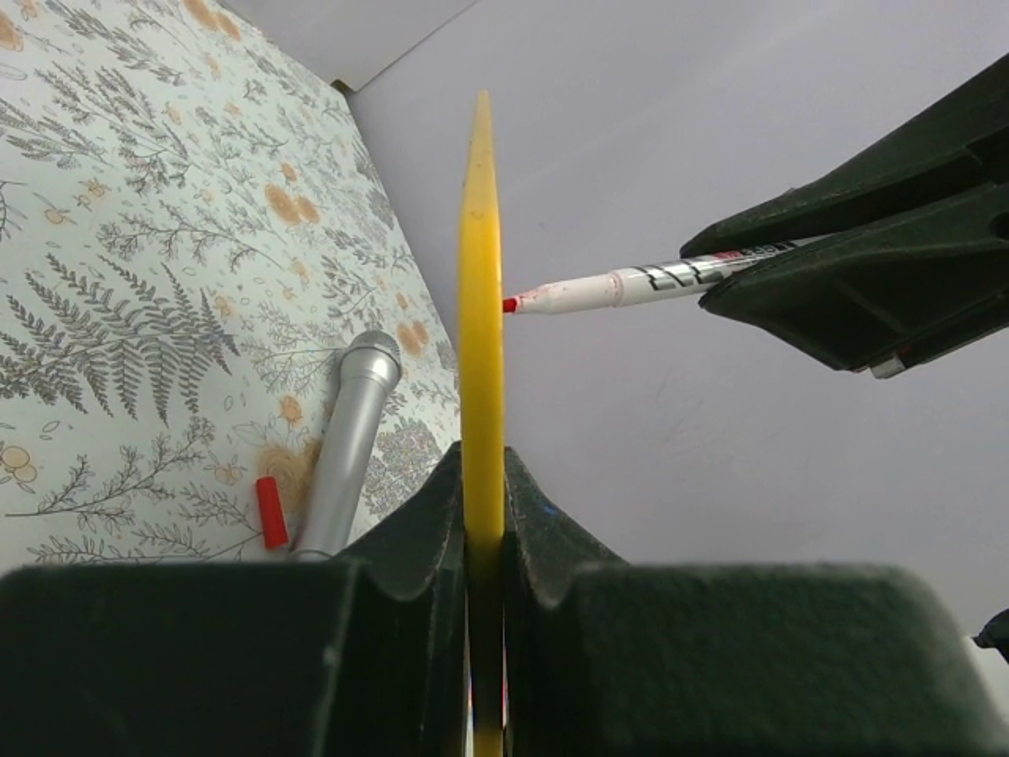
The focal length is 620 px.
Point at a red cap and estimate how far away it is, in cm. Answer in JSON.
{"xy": [271, 513], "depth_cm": 35.4}
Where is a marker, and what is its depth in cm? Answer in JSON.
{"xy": [621, 287], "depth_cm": 16.0}
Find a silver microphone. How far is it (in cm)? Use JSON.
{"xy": [369, 369], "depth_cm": 47.0}
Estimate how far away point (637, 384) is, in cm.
72.1
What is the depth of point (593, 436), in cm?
73.8
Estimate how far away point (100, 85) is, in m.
0.393
